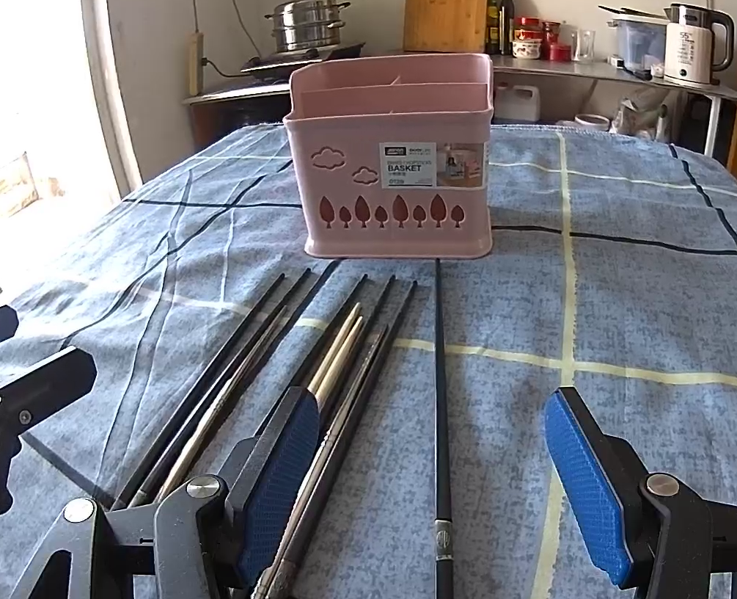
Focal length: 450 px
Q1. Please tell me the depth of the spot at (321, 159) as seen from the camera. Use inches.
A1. ~12.1 inches

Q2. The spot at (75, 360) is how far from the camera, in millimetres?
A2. ~140 millimetres

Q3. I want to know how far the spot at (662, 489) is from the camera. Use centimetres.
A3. ~6.5 centimetres

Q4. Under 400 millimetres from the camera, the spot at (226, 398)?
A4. yes

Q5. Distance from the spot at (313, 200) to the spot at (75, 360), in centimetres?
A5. ~22.2 centimetres

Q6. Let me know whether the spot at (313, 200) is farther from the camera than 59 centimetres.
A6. no

